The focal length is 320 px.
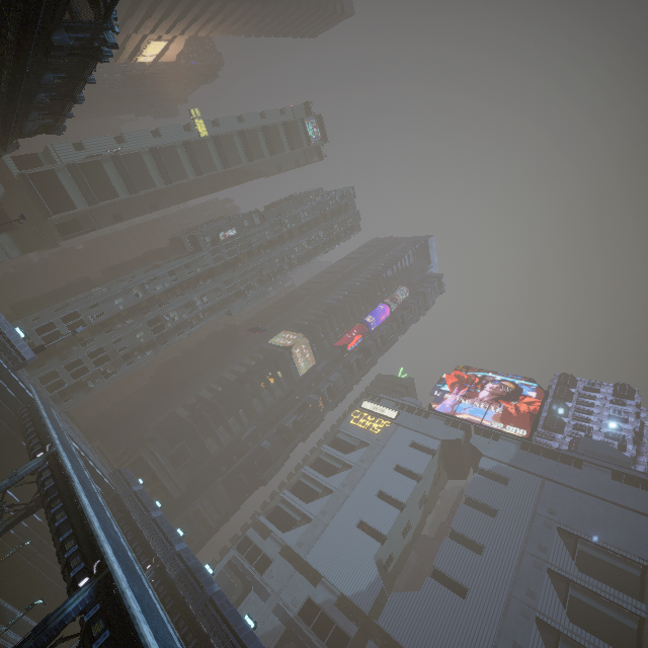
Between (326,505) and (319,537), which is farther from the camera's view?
(326,505)

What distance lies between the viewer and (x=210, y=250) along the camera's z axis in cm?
5788

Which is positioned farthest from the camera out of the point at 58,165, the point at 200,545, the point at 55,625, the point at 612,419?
the point at 612,419

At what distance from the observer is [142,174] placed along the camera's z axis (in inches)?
2015

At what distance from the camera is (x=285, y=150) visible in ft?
231

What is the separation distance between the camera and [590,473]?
49.6m

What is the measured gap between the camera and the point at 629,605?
36.4 meters

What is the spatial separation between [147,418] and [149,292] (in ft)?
88.4

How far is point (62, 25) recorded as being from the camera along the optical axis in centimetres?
1378

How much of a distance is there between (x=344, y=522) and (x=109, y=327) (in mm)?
48594

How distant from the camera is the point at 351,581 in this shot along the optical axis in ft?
151

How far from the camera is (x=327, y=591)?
4578 centimetres

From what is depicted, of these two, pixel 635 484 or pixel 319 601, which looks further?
pixel 635 484

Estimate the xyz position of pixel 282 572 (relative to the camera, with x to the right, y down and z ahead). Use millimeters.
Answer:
(-6277, 38048, 49594)

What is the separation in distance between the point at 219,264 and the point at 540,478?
2553 inches

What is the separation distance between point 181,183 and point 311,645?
72323 mm

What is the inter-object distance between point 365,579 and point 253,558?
1880 cm

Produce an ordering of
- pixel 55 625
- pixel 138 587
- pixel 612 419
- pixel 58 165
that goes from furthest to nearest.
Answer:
1. pixel 612 419
2. pixel 58 165
3. pixel 138 587
4. pixel 55 625

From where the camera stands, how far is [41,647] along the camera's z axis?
11859mm

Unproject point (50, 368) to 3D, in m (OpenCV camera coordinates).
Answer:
(-37.56, 6.04, 44.44)

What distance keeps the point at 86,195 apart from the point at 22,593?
157ft

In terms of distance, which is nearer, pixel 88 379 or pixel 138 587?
pixel 138 587

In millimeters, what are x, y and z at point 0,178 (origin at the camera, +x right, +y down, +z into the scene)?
(-44680, -20068, 44750)
